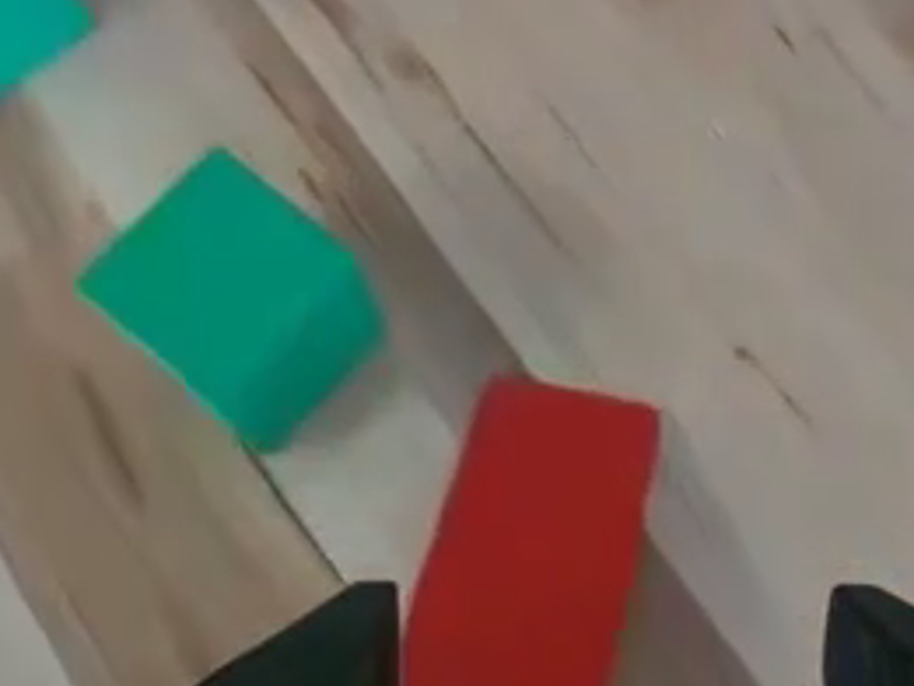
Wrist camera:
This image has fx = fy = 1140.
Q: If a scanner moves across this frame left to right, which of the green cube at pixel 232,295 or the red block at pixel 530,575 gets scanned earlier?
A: The green cube
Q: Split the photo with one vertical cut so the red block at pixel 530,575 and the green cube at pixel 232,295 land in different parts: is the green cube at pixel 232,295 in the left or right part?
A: Left
